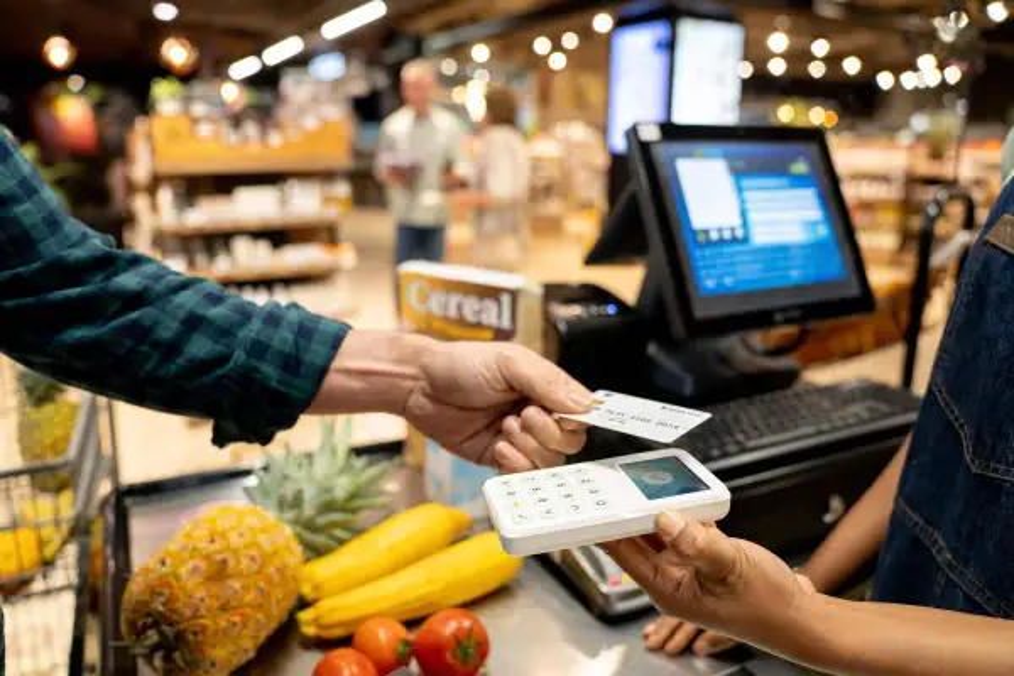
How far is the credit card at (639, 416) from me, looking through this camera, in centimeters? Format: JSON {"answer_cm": 70.1}
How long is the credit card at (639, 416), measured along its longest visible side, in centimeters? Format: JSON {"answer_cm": 8.8}
